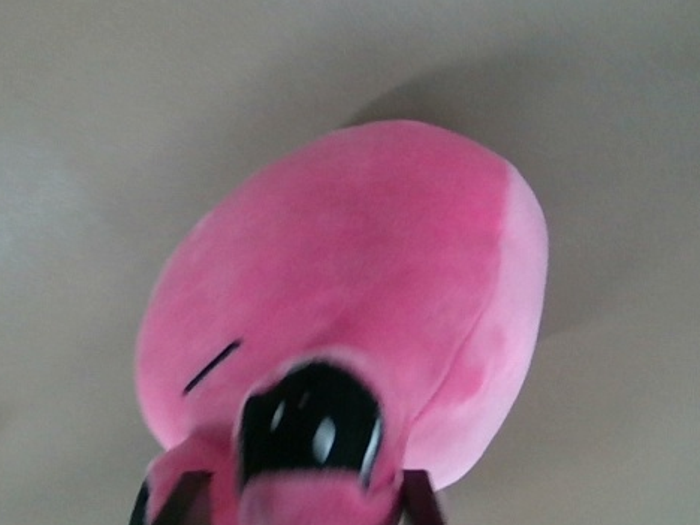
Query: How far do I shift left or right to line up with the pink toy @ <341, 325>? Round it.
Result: Right 0.01m.
